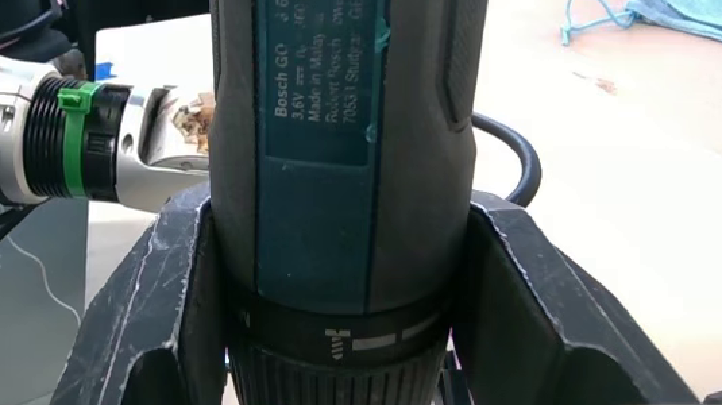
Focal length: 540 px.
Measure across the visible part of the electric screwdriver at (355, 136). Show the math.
Actual span ~ 3.3 cm
Endpoints: (211, 136), (473, 136)
Span in the image = 473 - 211 = 262 px
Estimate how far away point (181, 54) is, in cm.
54.3
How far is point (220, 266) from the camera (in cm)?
7.9
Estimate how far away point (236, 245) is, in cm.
7.2
